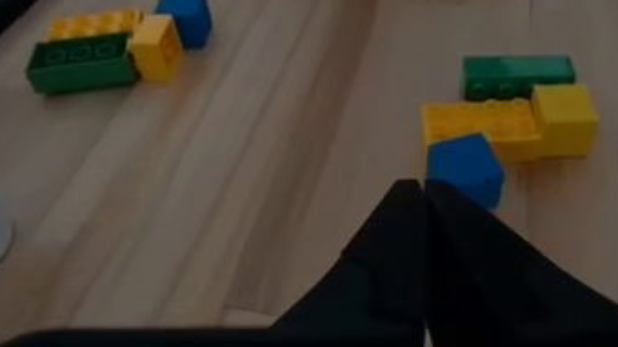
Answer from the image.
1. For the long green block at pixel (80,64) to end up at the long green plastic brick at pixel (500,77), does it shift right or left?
right
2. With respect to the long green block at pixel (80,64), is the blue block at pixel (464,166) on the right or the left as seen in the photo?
right
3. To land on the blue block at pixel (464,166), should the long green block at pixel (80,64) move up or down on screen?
down
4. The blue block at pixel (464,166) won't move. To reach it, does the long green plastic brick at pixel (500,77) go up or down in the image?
down
